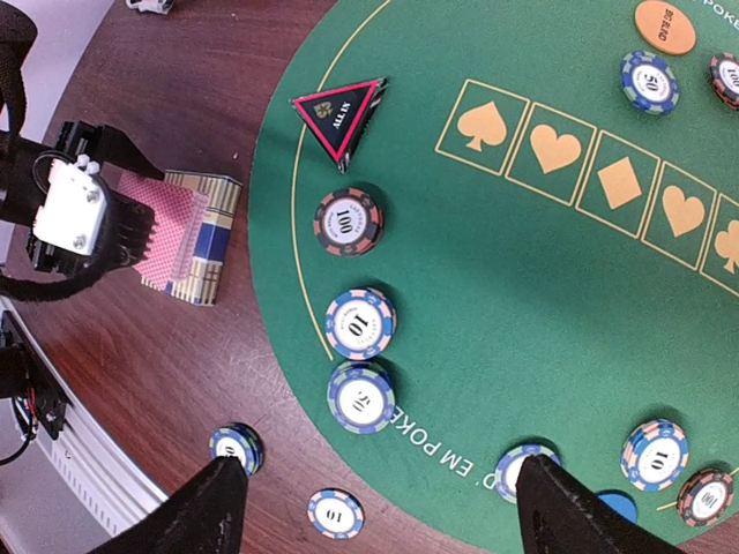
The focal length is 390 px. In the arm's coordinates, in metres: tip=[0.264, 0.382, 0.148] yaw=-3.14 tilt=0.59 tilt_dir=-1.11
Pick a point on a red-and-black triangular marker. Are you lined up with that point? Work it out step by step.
Red-and-black triangular marker: pixel (337, 114)
Where the gripper would land: (445, 392)
Gap right in the image ≈ -0.059 m
Gap up in the image ≈ 0.171 m
Image right, in the arm's axes = (cos(yaw), sin(yaw)) = (cos(-3.14), sin(-3.14)) = (-1.000, -0.002)
Image up, in the arm's axes = (-sin(yaw), cos(yaw)) = (0.002, -1.000)
Move = gap right × image right + gap up × image up = -0.059 × (-1.000, -0.002) + 0.171 × (0.002, -1.000) = (0.059, -0.171) m
Goal = tip + move = (0.264, 0.382) + (0.059, -0.171) = (0.323, 0.211) m
Length of the move = √(0.059² + (-0.171)²) = 0.181 m
Lined up (within 0.02 m)? 0.181 ≥ 0.02, so no
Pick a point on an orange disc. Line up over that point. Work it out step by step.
Orange disc: pixel (665, 28)
Where the gripper would land: (445, 392)
Gap right in the image ≈ 0.177 m
Gap up in the image ≈ 0.234 m
Image right, in the arm's axes = (cos(yaw), sin(yaw)) = (cos(-3.14), sin(-3.14)) = (-1.000, -0.002)
Image up, in the arm's axes = (-sin(yaw), cos(yaw)) = (0.002, -1.000)
Move = gap right × image right + gap up × image up = 0.177 × (-1.000, -0.002) + 0.234 × (0.002, -1.000) = (-0.177, -0.234) m
Goal = tip + move = (0.264, 0.382) + (-0.177, -0.234) = (0.087, 0.148) m
Length of the move = √((-0.177)² + (-0.234)²) = 0.293 m
Lined up before moving (within 0.02 m)? 0.293 ≥ 0.02, so no
